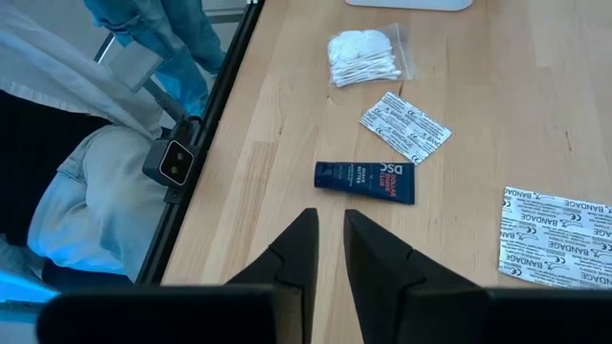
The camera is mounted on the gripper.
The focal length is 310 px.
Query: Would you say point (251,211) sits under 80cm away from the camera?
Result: Yes.
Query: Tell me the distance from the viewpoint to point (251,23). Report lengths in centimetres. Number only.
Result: 50.0
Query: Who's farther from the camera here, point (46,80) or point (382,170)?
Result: point (46,80)
